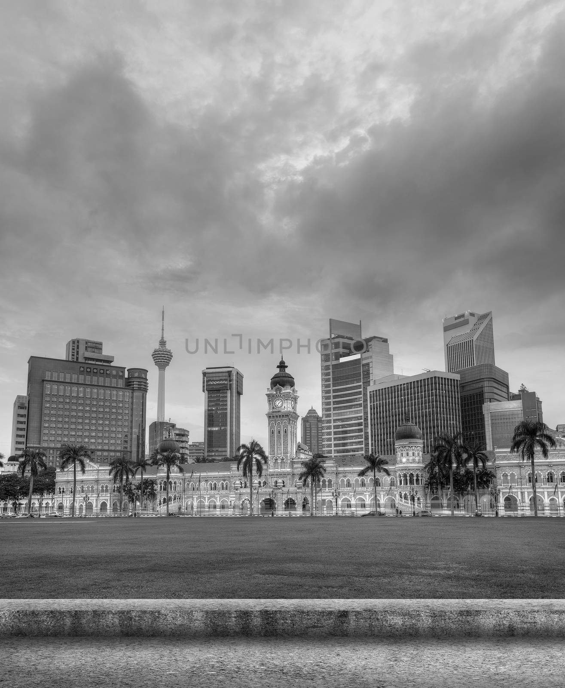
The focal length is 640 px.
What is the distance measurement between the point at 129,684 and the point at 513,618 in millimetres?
5602

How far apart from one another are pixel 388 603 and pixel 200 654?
319 centimetres

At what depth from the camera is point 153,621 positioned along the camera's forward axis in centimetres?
970

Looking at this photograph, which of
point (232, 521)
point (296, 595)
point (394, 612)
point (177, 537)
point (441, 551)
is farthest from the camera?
point (232, 521)

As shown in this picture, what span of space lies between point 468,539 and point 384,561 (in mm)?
16340

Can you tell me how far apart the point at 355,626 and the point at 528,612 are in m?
2.60

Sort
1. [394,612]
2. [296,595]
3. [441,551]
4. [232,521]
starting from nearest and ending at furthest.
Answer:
[394,612] < [296,595] < [441,551] < [232,521]

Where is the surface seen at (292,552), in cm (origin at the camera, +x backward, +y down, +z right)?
(-2569, 832, 39)

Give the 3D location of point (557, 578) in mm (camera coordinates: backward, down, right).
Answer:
(-17000, 6197, 7259)

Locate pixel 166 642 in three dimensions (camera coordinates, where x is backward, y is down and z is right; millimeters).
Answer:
(-9336, 4332, -1678)

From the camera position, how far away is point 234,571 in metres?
18.4

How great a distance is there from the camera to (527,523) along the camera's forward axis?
63.2 m

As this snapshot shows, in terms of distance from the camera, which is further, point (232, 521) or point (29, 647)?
point (232, 521)

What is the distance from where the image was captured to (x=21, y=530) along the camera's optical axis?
175 ft

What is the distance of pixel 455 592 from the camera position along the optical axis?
14.1 m

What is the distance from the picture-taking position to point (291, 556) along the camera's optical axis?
2377cm

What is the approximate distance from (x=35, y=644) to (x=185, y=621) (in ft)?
7.01

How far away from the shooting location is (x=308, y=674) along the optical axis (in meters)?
7.91

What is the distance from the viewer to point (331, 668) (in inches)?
320

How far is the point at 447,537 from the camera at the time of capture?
37406 mm

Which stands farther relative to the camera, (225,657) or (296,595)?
(296,595)

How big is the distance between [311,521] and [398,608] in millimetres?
66346

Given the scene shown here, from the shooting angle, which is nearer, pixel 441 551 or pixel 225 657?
pixel 225 657
